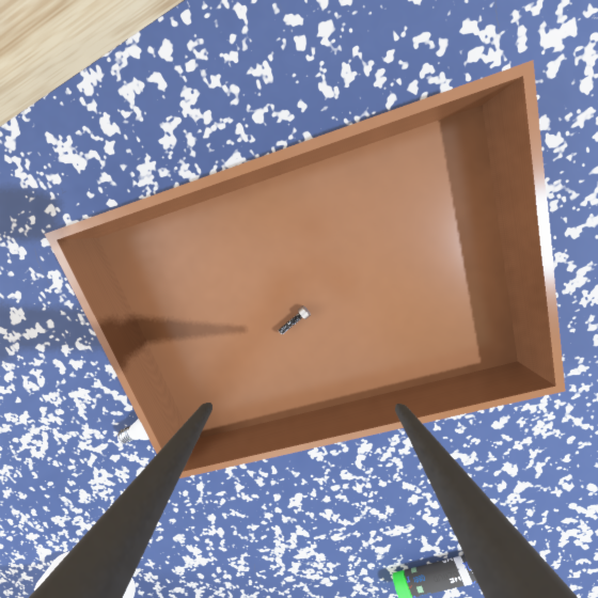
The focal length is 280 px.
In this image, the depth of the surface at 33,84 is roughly 20.1 cm.
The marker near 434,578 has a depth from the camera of 25.1 cm.
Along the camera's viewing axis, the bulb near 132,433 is 22.3 cm out.
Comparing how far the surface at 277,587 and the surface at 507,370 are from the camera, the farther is the surface at 277,587.
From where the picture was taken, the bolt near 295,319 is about 20.1 cm away.
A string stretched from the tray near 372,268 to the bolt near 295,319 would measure 6.5 cm.
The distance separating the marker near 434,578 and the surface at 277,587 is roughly 15.2 cm.
